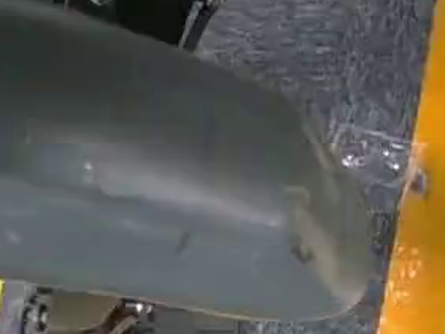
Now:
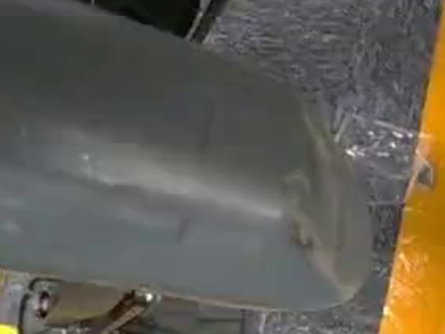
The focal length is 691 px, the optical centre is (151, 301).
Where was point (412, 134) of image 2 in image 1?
[405, 142]
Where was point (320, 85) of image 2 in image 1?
[314, 96]
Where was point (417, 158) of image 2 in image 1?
[410, 166]
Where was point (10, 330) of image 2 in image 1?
out of view
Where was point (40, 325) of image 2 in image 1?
out of view
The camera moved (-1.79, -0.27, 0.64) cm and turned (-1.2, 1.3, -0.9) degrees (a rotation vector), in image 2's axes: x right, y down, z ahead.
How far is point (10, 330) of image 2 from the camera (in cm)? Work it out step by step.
Same point in image 1: out of view, so can't triangulate
Estimated depth ≈ 73.7 cm
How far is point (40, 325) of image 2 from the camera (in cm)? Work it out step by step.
Same point in image 1: out of view, so can't triangulate
Estimated depth ≈ 70.1 cm
